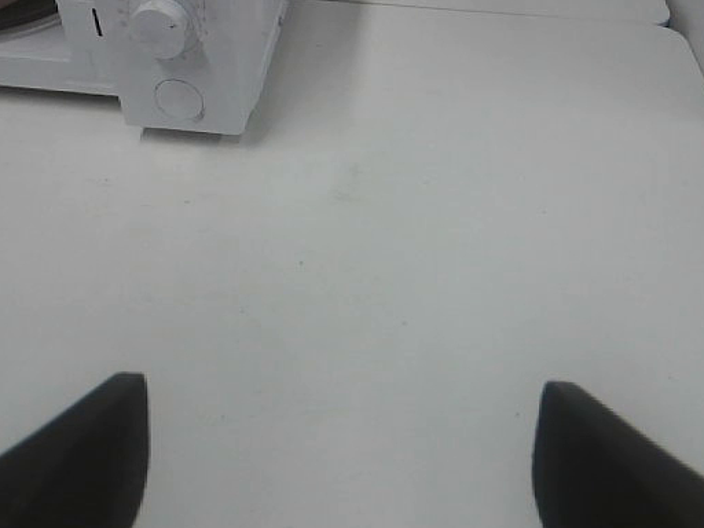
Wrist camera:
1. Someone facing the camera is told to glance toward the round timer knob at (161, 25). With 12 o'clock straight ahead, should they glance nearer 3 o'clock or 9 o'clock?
3 o'clock
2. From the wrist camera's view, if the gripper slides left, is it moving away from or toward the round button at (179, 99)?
toward
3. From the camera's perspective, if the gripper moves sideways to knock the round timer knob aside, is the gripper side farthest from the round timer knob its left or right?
right
